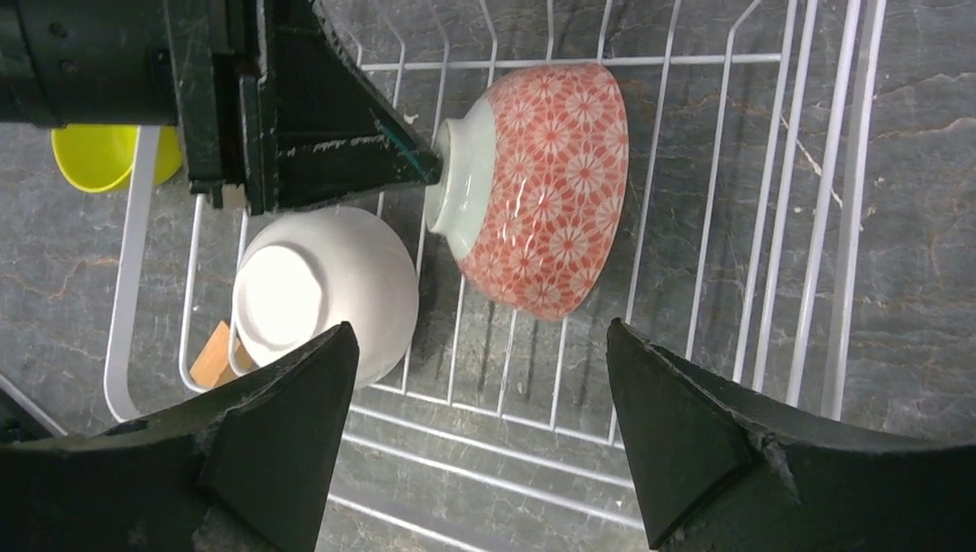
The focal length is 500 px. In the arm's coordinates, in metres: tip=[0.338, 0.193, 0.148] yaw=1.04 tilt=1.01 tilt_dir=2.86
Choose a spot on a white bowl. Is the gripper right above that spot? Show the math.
White bowl: pixel (327, 275)
Spot straight below the gripper: (571, 325)
Offset right in the image ~ -0.107 m
Offset up in the image ~ 0.026 m
Image right, in the arm's axes = (cos(yaw), sin(yaw)) = (cos(1.04), sin(1.04)) = (0.506, 0.862)
Image up, in the arm's axes = (-sin(yaw), cos(yaw)) = (-0.862, 0.506)
Move = offset right * image right + offset up * image up = -0.107 * (0.506, 0.862) + 0.026 * (-0.862, 0.506) = (-0.077, -0.079) m
Goal = tip + move = (0.338, 0.193) + (-0.077, -0.079) = (0.261, 0.114) m
Length of the move = sqrt((-0.077)**2 + (-0.079)**2) = 0.110 m
Lined up (within 0.02 m)? 0.110 >= 0.02, so no
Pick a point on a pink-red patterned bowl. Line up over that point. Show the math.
Pink-red patterned bowl: pixel (523, 206)
Spot straight below the gripper: (571, 325)
Offset right in the image ~ 0.004 m
Offset up in the image ~ 0.045 m
Image right, in the arm's axes = (cos(yaw), sin(yaw)) = (cos(1.04), sin(1.04)) = (0.506, 0.862)
Image up, in the arm's axes = (-sin(yaw), cos(yaw)) = (-0.862, 0.506)
Move = offset right * image right + offset up * image up = 0.004 * (0.506, 0.862) + 0.045 * (-0.862, 0.506) = (-0.037, 0.026) m
Goal = tip + move = (0.338, 0.193) + (-0.037, 0.026) = (0.301, 0.219) m
Length of the move = sqrt((-0.037)**2 + 0.026**2) = 0.045 m
Already lined up (within 0.02 m)? 0.045 >= 0.02, so no
